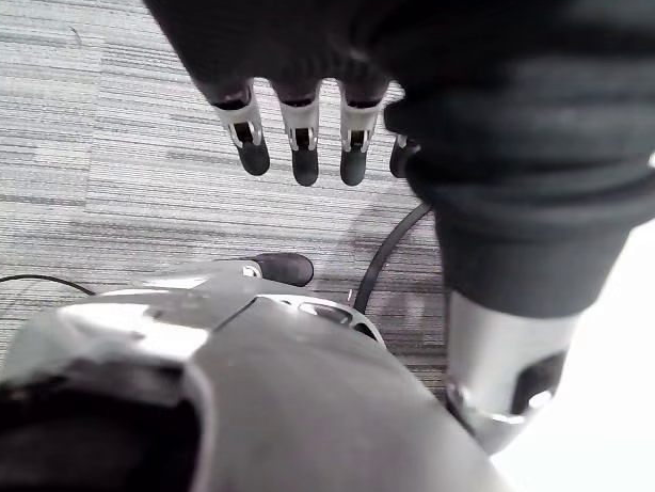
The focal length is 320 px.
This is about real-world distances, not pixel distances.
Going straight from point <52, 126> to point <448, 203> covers 0.691 meters.
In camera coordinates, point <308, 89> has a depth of 0.124 meters.
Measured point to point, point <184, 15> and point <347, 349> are 0.106 meters apart.
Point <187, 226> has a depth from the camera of 0.546 meters.
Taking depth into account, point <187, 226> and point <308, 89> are 0.479 meters apart.
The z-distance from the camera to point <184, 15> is 0.075 meters.
